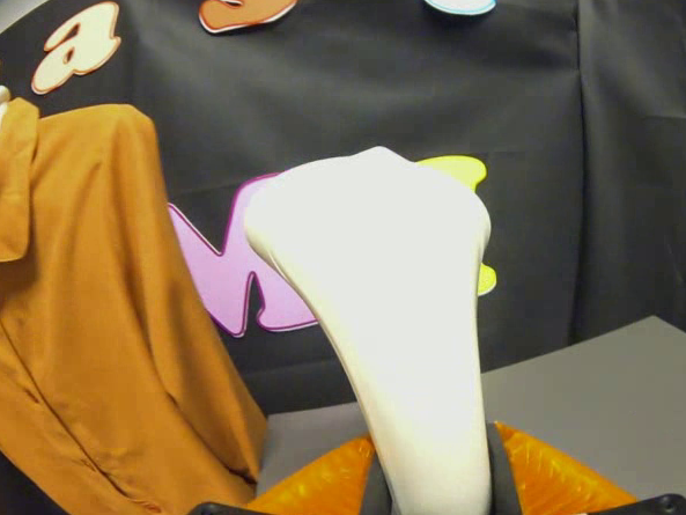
I need to know: is the spot at 179,251 nearer the camera than the smooth cream plastic garment steamer near 388,299 is?
Answer:
No
What's the depth to the spot at 578,490?
Answer:
About 2.7 in
Which sits in front relative to the camera, the spot at 279,133 or the spot at 658,333?
Answer:
The spot at 658,333
